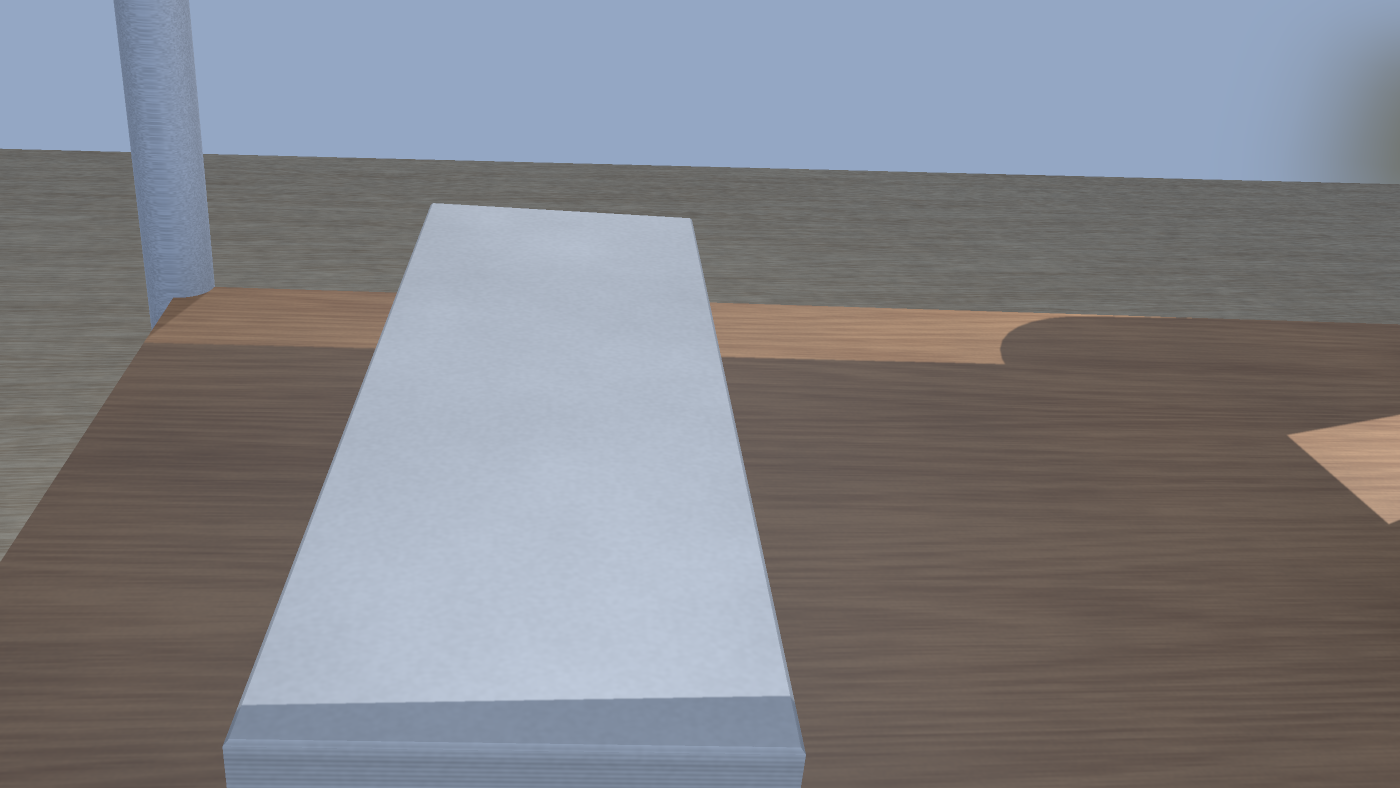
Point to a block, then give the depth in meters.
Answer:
[531, 536], 0.127 meters

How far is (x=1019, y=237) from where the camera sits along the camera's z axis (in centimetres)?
441.1

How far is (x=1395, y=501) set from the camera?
25.4 cm

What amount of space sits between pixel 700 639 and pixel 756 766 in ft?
0.049

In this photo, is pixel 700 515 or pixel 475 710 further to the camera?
pixel 700 515

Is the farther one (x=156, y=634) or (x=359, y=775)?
(x=156, y=634)

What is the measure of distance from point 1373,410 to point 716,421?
0.210 m

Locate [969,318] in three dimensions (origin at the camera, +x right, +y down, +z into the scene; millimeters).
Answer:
(70, -20, 325)

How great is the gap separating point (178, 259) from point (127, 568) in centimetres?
11.4

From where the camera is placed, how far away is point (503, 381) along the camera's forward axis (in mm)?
158

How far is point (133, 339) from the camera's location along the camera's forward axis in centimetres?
306.4

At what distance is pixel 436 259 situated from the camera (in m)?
0.194

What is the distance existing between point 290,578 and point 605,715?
0.034 m

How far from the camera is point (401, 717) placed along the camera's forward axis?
101 mm

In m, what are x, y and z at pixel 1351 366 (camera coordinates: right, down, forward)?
(0.165, -0.007, 0.317)

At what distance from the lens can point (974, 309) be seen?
12.264ft

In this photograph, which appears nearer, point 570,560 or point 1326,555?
point 570,560

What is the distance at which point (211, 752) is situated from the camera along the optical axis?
0.163 meters
